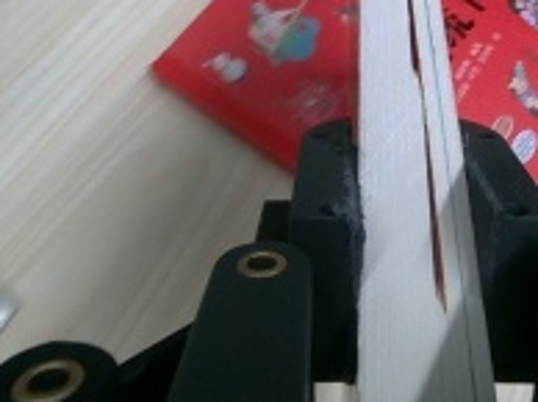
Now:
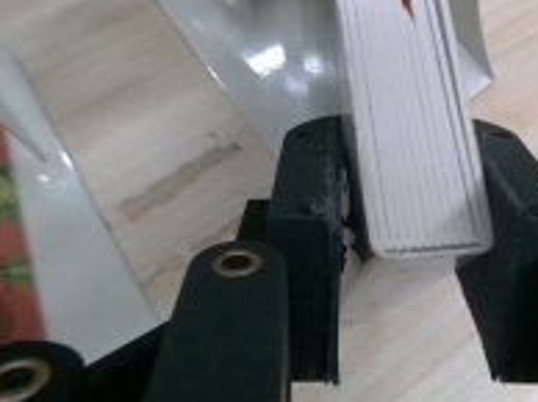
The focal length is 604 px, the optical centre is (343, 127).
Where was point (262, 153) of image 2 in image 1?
out of view
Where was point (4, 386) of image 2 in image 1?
on the gripper
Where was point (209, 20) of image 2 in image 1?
out of view
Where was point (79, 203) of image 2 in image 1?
out of view
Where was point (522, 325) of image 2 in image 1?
on the gripper
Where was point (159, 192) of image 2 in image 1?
out of view
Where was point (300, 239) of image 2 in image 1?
on the gripper
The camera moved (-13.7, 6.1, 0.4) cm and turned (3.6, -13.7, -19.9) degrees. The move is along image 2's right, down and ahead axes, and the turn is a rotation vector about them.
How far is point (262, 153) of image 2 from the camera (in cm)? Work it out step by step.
Match in image 1: out of view, so can't triangulate
Depth by eye ~ 21.3 cm
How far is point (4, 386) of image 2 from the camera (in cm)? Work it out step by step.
Match in image 1: it moves with the camera, so can't triangulate
Depth by eye ~ 5.5 cm
